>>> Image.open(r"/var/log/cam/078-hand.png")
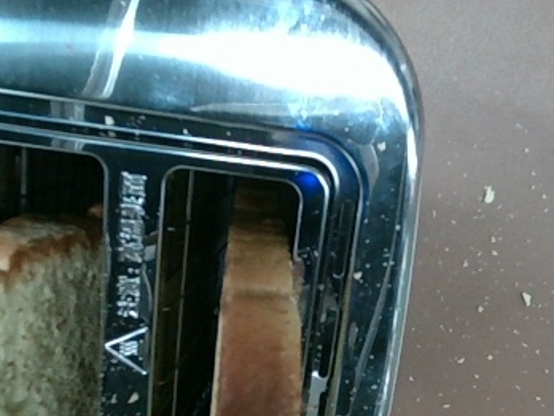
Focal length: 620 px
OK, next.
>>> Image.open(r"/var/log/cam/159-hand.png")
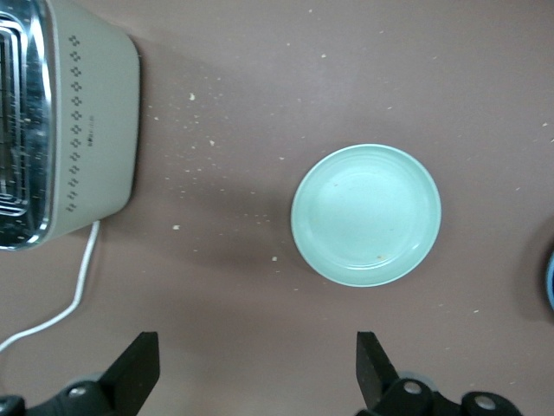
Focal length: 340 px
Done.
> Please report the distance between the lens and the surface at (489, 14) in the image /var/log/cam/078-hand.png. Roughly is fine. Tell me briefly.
Maybe 13 inches.
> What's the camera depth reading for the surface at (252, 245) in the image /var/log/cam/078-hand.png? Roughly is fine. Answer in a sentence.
Its depth is about 7 inches.
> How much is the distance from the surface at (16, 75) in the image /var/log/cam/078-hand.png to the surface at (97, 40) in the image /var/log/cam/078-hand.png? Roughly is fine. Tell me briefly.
About 1 inch.
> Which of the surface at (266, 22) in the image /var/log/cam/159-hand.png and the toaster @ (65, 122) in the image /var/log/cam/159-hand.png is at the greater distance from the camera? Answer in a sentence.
The surface at (266, 22) in the image /var/log/cam/159-hand.png is farther.
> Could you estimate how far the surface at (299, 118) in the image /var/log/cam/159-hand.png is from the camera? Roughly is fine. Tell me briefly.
Depth: 18 inches.
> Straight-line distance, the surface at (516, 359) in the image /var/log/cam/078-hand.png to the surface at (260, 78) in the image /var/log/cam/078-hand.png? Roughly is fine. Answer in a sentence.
The distance is about 11 inches.
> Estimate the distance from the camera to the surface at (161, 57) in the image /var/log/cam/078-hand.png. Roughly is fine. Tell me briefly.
6 inches.
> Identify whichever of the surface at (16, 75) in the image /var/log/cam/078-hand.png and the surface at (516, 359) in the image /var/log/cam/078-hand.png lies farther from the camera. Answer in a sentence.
That's the surface at (516, 359) in the image /var/log/cam/078-hand.png.
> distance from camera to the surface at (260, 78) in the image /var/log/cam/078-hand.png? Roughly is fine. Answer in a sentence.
That's 6 inches.
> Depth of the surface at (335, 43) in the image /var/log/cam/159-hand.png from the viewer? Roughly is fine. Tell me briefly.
Roughly 17 inches from the viewpoint.
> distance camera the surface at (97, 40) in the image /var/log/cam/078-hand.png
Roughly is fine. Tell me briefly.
About 6 inches from the camera.
